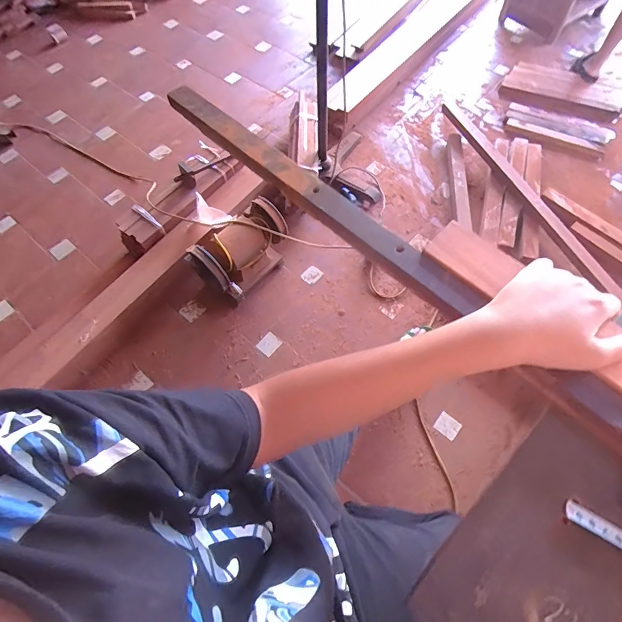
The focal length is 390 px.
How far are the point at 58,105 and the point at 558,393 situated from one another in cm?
246.1

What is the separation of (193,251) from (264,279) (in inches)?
11.84

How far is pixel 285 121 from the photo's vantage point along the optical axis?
1.866 m

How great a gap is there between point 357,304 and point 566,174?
1065 mm

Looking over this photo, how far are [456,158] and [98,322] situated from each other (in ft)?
5.067

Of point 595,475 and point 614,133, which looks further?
point 614,133

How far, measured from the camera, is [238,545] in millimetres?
326

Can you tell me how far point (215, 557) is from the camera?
0.315 m

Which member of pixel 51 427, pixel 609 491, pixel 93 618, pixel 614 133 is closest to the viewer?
pixel 93 618

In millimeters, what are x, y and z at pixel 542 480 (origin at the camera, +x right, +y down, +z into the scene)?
(192, 141, 319)

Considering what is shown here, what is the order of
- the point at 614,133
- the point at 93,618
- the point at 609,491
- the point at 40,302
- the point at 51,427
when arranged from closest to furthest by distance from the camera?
the point at 93,618 → the point at 51,427 → the point at 609,491 → the point at 40,302 → the point at 614,133

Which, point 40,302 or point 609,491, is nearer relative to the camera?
point 609,491

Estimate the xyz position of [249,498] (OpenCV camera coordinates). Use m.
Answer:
(-0.060, 0.183, 0.377)

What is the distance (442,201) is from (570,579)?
151.0 centimetres

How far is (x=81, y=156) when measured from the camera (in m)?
1.818

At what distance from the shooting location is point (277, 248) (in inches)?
55.89

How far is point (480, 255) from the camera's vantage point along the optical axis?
394 mm

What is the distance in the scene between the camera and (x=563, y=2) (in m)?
2.024

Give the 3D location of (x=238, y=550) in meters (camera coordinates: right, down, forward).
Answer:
(-0.061, 0.202, 0.324)

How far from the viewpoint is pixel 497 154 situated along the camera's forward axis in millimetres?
1637

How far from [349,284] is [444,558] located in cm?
115.2

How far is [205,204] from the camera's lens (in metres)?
1.335

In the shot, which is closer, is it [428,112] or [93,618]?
[93,618]
